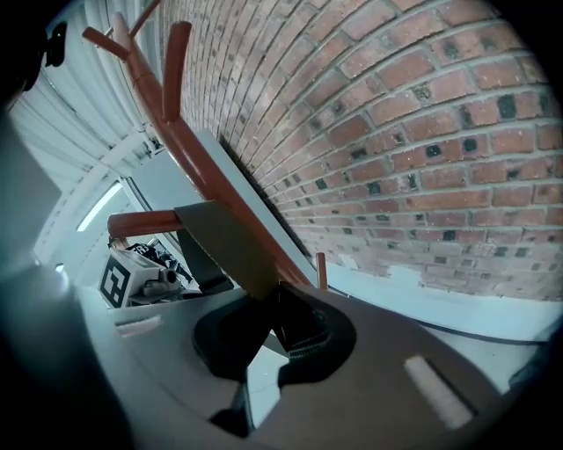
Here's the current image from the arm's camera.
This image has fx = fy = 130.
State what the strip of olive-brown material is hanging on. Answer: a reddish-brown peg
What distance is the point at (372, 214) from the camera at? I need it in centimetres. Answer: 38.5
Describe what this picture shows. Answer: A wide-angle wrist camera view shows a black gripper by an olive-brown strip hanging from a reddish-brown stand with pegs, with a brick wall behind.
Work out how far the point at (235, 105) is from the camera's viewpoint. I need it in centimetres. Answer: 43.7
I want to know how far the pole at (202, 157) is from the camera. I need it in centimetres. Answer: 10.6
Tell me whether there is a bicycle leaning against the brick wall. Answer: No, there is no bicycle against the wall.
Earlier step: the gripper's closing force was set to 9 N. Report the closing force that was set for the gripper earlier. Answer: 9 N
